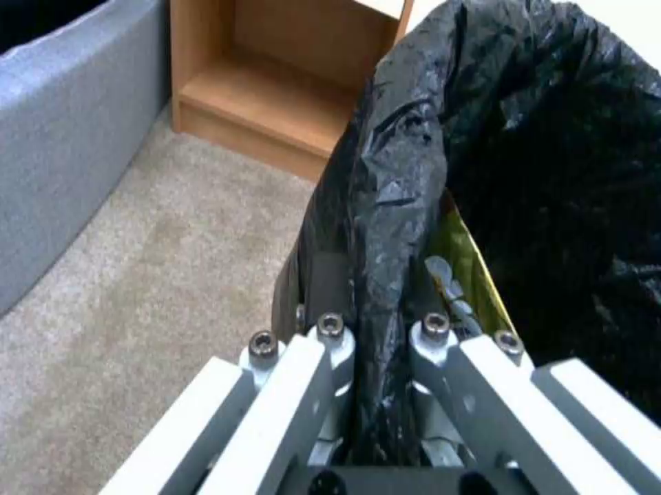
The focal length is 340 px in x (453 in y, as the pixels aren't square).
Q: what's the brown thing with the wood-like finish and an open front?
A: it's a wooden shelf unit, like a small bookcase or cabinet.
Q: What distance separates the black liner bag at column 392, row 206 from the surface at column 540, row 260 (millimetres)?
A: 172 millimeters.
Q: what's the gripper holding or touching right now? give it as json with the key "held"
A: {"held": "edge of a black plastic bag"}
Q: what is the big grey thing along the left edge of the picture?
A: something covered in grey fabric with a curved side
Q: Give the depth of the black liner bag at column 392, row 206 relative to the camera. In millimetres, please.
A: 107 millimeters.
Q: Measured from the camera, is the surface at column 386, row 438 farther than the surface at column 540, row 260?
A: No.
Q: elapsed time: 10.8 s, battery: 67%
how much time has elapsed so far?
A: 10.8 seconds have elapsed.
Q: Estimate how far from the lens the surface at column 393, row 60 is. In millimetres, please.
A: 136 millimeters.
